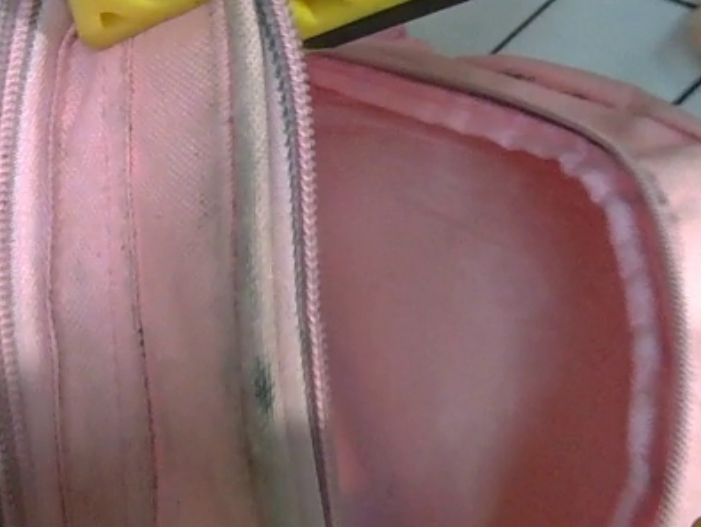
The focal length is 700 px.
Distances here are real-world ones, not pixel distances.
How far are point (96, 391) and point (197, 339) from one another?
1.9cm

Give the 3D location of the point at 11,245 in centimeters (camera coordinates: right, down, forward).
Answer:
(-5.1, -0.3, 10.3)

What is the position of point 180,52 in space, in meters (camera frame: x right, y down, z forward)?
(-0.026, -0.032, 0.106)

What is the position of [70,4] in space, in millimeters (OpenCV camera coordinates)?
(-42, -38, 104)

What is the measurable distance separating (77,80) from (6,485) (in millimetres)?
63

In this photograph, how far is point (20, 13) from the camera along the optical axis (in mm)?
105

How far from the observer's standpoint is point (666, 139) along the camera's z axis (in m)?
0.214

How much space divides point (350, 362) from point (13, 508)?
6.39 inches

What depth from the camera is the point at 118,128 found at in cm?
11.0

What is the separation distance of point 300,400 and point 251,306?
0.051 ft

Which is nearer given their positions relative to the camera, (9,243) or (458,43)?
(9,243)

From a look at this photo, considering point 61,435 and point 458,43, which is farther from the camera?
point 458,43

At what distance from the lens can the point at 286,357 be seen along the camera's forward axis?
100 millimetres

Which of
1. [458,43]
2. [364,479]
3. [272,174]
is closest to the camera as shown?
[272,174]

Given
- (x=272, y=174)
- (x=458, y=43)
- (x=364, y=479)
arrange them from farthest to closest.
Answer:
1. (x=458, y=43)
2. (x=364, y=479)
3. (x=272, y=174)

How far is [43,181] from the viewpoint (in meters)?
0.107

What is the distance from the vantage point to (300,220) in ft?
0.337

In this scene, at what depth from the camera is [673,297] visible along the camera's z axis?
0.172 meters

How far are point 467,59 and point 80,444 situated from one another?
0.245 meters

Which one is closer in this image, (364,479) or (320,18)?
(320,18)

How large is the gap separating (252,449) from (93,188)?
0.048 metres

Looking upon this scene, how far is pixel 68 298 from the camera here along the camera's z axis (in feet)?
0.354

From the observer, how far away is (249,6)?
102mm
